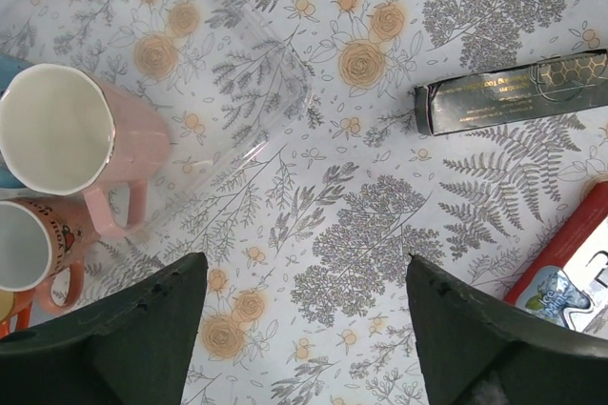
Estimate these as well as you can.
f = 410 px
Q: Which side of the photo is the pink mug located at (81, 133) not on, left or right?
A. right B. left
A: A
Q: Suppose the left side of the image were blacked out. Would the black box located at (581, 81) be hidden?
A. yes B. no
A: B
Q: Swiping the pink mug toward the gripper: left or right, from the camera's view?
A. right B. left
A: A
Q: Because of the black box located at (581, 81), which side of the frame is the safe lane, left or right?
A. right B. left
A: B
